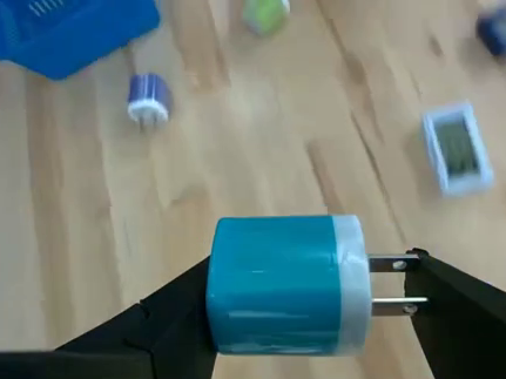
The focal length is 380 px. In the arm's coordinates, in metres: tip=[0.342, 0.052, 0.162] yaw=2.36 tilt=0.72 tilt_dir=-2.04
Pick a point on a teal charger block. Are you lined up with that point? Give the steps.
Teal charger block: pixel (289, 283)
Going straight down, the gripper lands at: (325, 274)
Error right in the image ≈ -0.002 m
Error up in the image ≈ -0.006 m
Image right, in the arm's axes = (cos(yaw), sin(yaw)) = (cos(2.36), sin(2.36)) = (-0.710, 0.704)
Image up, in the arm's axes = (-sin(yaw), cos(yaw)) = (-0.704, -0.710)
Move = error right × image right + error up × image up = -0.002 × (-0.710, 0.704) + (-0.006) × (-0.704, -0.710) = (0.006, 0.003) m
New position = tip + move = (0.342, 0.052) + (0.006, 0.003) = (0.348, 0.055) m
Length of the move = √(0.006² + 0.003²) = 0.007 m
Lined up (within 0.02 m)? 0.007 < 0.02, so yes
